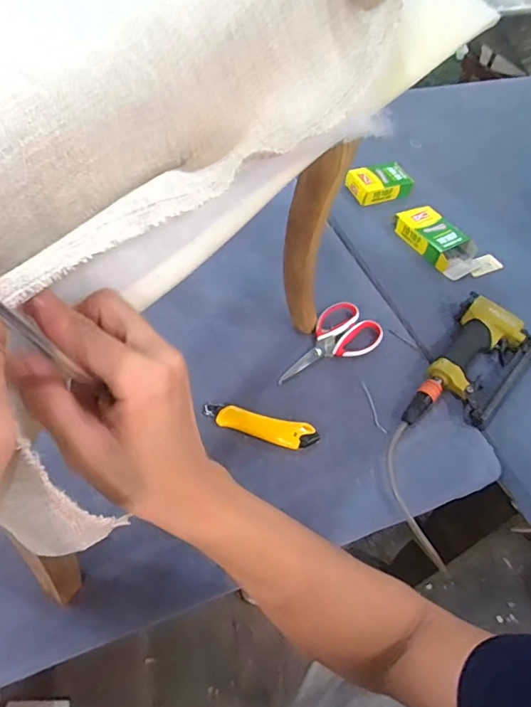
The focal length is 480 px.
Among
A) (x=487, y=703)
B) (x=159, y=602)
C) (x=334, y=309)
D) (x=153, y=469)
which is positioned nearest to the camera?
(x=153, y=469)

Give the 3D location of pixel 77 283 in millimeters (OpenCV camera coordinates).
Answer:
(-107, -40, 276)

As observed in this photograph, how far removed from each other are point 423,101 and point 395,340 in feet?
2.562

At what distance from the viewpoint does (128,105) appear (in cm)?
26.2

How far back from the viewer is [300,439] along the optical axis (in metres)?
0.652

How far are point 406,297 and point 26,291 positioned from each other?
2.344 ft

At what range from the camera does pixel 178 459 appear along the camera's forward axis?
0.264 meters

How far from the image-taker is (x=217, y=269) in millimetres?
826

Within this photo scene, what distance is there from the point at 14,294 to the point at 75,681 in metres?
1.203

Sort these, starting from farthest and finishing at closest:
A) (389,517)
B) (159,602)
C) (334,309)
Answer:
(334,309) → (389,517) → (159,602)

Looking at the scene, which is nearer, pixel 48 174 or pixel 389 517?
pixel 48 174

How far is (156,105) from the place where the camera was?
0.909ft

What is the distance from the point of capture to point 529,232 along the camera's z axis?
36.86 inches

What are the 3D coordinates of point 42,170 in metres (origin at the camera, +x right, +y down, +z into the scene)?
(-0.107, -0.088, 0.233)

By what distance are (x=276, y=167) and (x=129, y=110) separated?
0.400 ft

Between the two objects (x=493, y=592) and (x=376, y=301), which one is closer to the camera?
(x=376, y=301)

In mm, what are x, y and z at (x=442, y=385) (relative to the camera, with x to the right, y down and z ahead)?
(251, 46, 688)

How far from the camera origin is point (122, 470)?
0.254 meters

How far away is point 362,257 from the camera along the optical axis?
90.5 cm

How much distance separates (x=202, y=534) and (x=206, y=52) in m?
0.290

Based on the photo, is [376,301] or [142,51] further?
[376,301]

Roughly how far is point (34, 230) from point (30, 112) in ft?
0.177

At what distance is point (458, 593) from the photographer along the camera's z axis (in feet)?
4.163
